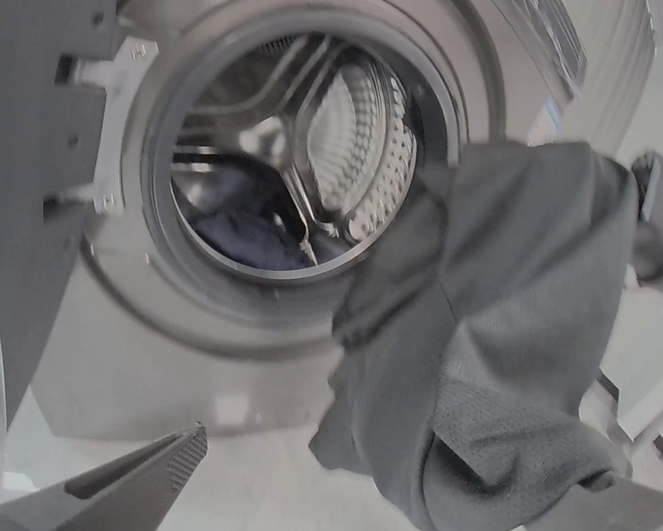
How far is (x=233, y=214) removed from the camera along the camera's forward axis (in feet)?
1.659

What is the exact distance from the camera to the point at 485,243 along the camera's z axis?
0.149 meters

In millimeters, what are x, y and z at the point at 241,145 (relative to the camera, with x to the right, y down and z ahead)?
(-153, -206, 457)

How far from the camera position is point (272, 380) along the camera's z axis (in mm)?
382

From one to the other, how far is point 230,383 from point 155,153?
294 mm

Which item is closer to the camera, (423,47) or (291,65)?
(423,47)

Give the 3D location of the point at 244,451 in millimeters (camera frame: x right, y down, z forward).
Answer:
(-154, 324, 425)

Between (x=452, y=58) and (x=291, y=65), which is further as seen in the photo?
(x=291, y=65)

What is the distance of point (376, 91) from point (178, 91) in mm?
464

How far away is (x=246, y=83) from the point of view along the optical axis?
415 millimetres

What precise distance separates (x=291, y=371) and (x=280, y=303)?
120 mm

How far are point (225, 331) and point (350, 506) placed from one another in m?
0.393

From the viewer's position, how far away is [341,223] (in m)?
0.649

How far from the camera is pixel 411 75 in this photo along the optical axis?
0.237 meters

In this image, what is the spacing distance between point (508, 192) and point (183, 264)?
0.844ft

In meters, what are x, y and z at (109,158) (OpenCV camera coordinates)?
(-0.162, -0.081, 0.170)

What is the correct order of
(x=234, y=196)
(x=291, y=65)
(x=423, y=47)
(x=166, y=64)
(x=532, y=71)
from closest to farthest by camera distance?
(x=166, y=64) → (x=423, y=47) → (x=532, y=71) → (x=291, y=65) → (x=234, y=196)

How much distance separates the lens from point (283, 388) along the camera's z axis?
403 millimetres

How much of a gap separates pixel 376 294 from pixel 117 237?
218mm

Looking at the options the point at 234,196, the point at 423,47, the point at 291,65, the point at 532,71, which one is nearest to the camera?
the point at 423,47

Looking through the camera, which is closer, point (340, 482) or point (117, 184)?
point (117, 184)

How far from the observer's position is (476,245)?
152 millimetres

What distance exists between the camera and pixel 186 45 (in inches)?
6.05
